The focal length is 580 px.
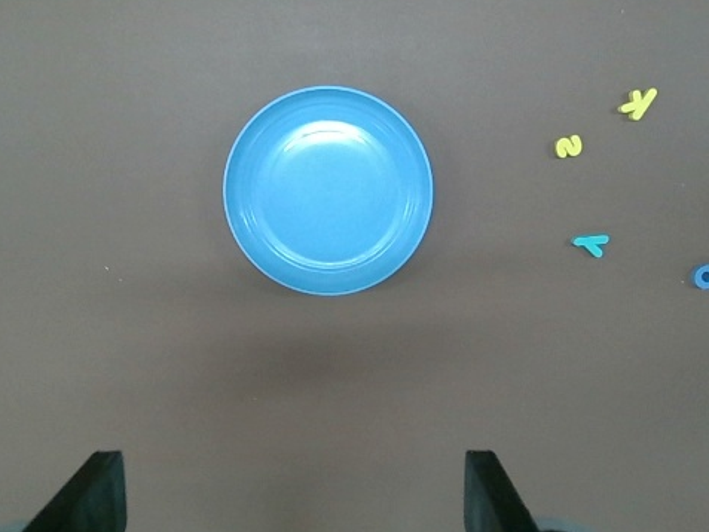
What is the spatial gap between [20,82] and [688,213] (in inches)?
26.26

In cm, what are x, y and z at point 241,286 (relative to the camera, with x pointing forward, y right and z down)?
(57.9, -11.4, 2.0)

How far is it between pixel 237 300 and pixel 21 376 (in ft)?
0.794

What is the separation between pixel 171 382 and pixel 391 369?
9.02 inches

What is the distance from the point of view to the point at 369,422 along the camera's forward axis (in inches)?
24.21

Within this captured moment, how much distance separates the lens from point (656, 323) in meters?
0.605

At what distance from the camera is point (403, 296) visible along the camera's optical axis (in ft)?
1.932

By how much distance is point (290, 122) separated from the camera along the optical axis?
1.771ft

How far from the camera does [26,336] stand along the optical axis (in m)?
0.580

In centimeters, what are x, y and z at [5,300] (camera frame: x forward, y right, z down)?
(57.2, -35.6, 3.6)

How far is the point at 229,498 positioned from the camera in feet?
2.054

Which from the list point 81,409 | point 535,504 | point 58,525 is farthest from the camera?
point 535,504

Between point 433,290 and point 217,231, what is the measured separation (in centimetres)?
22.4

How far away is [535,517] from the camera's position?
645 mm

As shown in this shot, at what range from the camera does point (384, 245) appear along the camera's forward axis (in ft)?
1.860

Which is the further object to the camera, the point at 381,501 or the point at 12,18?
the point at 381,501

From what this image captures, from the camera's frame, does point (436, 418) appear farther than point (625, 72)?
Yes

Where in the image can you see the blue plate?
[329, 192]
